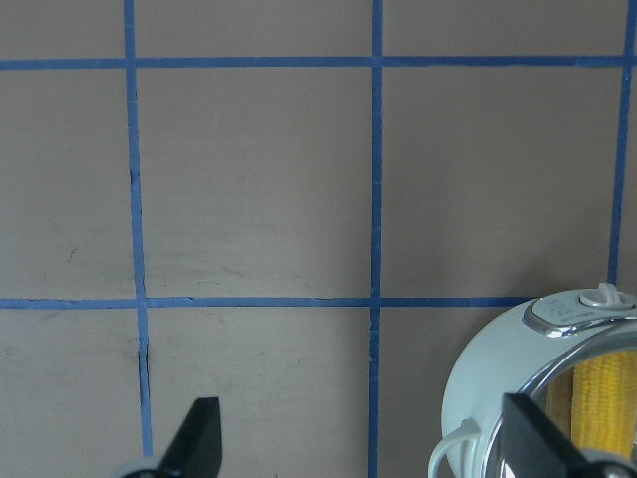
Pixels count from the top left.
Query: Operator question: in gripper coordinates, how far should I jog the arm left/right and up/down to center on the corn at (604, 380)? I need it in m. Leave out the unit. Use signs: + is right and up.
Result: (0.224, -0.083)
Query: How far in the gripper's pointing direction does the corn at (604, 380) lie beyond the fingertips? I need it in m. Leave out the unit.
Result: 0.215
